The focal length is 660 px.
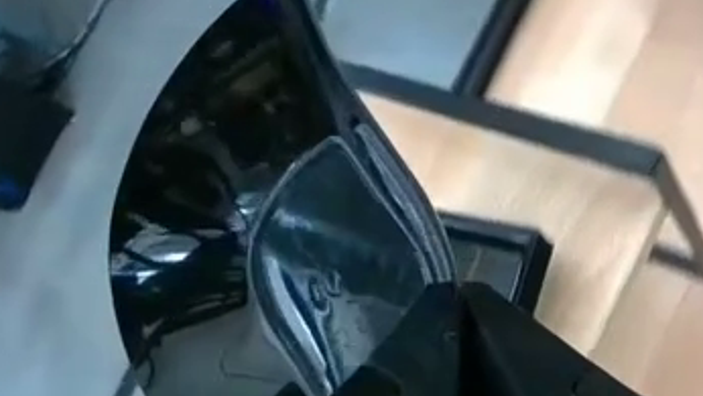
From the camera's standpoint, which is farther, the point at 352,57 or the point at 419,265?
the point at 352,57

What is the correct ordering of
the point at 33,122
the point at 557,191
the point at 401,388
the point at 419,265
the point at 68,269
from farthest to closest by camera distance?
1. the point at 33,122
2. the point at 68,269
3. the point at 557,191
4. the point at 419,265
5. the point at 401,388

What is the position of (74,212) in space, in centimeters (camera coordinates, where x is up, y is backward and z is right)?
(-5.0, -234.2, -95.4)

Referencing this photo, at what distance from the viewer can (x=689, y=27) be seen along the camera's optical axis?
43.1 cm

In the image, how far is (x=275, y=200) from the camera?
128mm

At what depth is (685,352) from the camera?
0.365 m

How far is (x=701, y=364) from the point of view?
357 millimetres

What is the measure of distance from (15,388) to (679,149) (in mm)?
2283

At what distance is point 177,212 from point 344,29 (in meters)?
1.861

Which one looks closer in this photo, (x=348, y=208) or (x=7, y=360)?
(x=348, y=208)

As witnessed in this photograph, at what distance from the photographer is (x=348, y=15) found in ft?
6.380

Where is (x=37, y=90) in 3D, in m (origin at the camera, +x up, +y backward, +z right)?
(0.416, -2.628, -1.208)

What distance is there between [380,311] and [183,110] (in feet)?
0.183

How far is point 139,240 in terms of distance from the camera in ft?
0.468

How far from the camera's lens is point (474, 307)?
3.72 inches

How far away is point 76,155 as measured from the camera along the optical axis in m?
2.473

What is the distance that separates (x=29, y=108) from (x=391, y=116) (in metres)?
2.487
